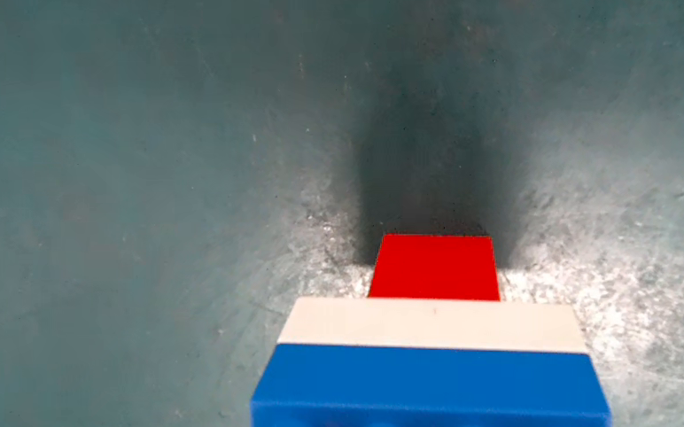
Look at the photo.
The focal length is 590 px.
Prompt: What distance is the point at (x=34, y=1) from the camera at, in cm?
Response: approximately 17.3cm

Prompt: So how far away from us is the point at (x=570, y=220) in this picture, in cm?
Response: approximately 16.1cm

Prompt: Identify whichever of the point at (x=548, y=178) and the point at (x=81, y=320) lies farther from the camera.
Response: the point at (x=81, y=320)

Prompt: Of the point at (x=31, y=295) and the point at (x=315, y=27), which lies nearer to the camera?
Response: the point at (x=315, y=27)

Prompt: How far away from the viewer does the point at (x=69, y=267) sit, in cm?
Response: approximately 19.7cm

Prompt: Estimate the true distance between the point at (x=69, y=267) and the point at (x=570, y=220). Answer in cm.
Response: approximately 15.2cm

